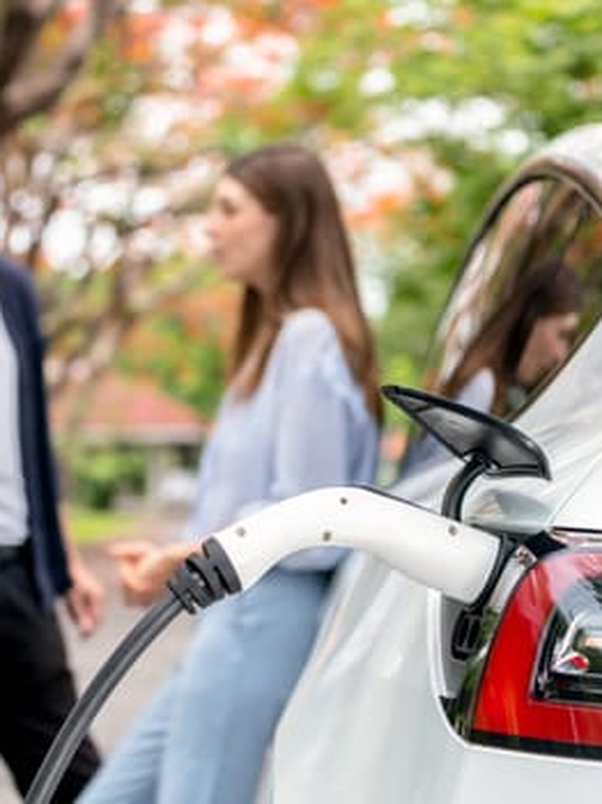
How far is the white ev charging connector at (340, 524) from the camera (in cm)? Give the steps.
Opposite edges: (214, 535), (498, 554)
Real size ≈ 25.4 cm
Size in pixels = √((498 - 214)² + (554 - 535)²) = 285 px
Focal length ≈ 2140 px
Distance = focal length × real size / size in pixels = 2140 × 25.4 / 285 = 190.7 cm
